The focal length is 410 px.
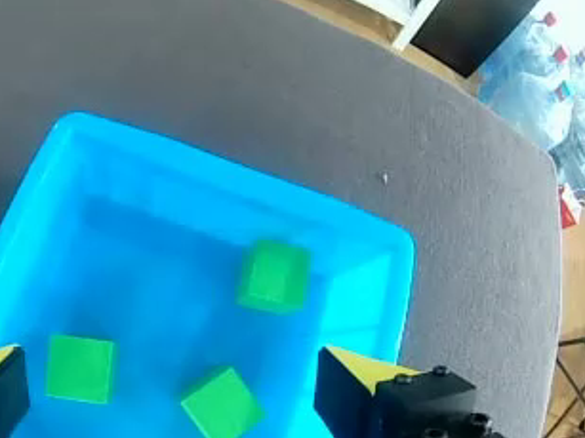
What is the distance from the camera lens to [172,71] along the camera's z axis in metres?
0.253

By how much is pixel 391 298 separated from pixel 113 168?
0.446 ft

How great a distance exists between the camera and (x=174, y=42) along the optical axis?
0.261 metres

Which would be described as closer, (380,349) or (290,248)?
(380,349)

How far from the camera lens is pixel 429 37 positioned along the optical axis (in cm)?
140.7

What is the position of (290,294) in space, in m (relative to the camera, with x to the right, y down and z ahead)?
(0.000, 0.036, 0.190)

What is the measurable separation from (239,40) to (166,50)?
55 mm

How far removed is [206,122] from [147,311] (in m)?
0.124

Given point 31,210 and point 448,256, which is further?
point 448,256

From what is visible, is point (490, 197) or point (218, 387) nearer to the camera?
point (218, 387)

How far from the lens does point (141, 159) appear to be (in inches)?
6.08

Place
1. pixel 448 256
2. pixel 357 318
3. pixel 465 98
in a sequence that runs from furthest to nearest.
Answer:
pixel 465 98, pixel 448 256, pixel 357 318

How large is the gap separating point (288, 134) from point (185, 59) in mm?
89

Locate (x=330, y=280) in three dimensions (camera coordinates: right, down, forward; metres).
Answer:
(0.022, 0.035, 0.229)

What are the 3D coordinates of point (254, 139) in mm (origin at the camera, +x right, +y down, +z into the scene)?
(-23, -50, 254)

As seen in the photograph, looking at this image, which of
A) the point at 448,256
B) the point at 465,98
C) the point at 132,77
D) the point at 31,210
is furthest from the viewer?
the point at 465,98

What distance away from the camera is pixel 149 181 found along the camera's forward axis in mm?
171

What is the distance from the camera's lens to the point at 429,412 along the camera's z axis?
0.075 m

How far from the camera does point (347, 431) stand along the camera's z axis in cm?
9.6

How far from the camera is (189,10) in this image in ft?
0.907

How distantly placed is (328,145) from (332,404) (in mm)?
194

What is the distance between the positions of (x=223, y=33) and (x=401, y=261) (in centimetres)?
21.1

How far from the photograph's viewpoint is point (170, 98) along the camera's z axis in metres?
0.245
